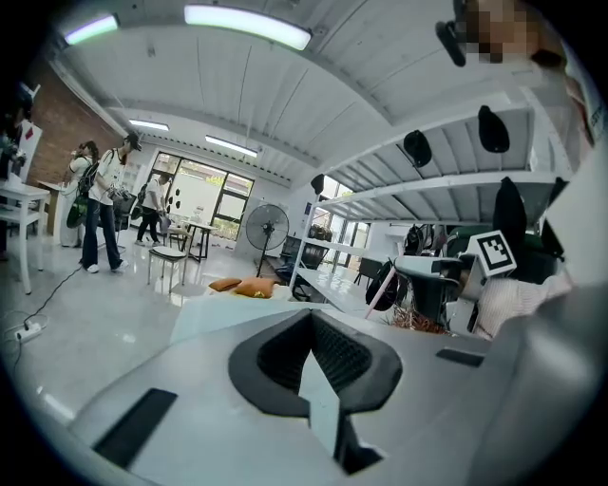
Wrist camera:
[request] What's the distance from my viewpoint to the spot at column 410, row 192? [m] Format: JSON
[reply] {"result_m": 0.72}
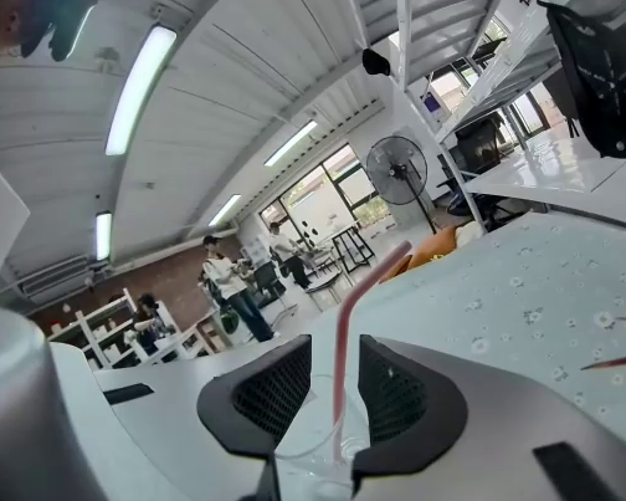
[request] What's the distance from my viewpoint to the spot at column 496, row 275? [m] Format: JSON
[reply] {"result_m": 0.24}
